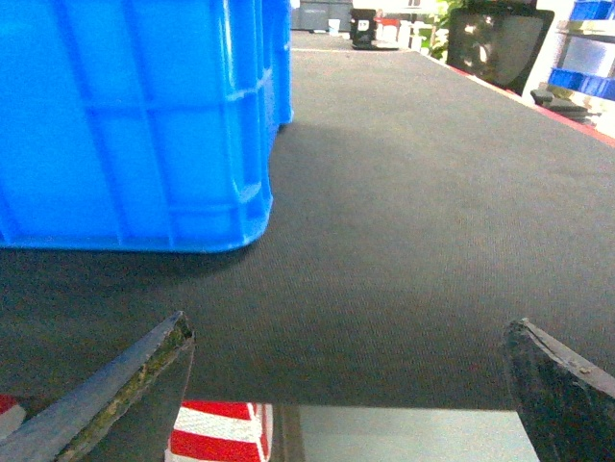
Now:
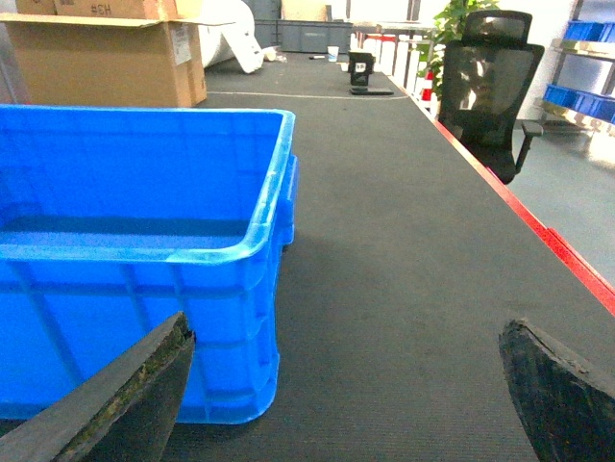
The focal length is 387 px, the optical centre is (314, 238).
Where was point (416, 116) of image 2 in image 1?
[424, 62]
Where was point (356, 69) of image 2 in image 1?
[359, 27]
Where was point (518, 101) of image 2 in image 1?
[526, 70]
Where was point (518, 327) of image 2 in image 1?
on the gripper
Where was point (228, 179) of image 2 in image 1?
hidden
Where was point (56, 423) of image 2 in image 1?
on the gripper
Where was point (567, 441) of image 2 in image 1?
on the gripper
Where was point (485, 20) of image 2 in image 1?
out of view
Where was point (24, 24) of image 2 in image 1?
out of view
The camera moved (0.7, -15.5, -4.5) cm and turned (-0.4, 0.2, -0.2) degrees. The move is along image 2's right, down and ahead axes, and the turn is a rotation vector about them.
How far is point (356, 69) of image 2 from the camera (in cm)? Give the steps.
Match in image 1: (359, 27)
Lens distortion: small
Without the rotation = (359, 27) rotated by (0.4, -0.2, 0.2) degrees = (359, 24)
Shift in y = 24 - 69 = -45 px
Pixels from centre = 24 - 238 = -214 px
Depth = (focal length × move down - pixels from centre × move ahead) / shift = (387 × (-15.5) - (-214) × (-4.5)) / (-45) = (-5998.5 - 963) / (-45) = -6961.5 / (-45) = 154.7 cm
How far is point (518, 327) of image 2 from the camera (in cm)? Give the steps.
Match in image 1: it moves with the camera, so can't triangulate
Estimated depth ≈ 9.4 cm
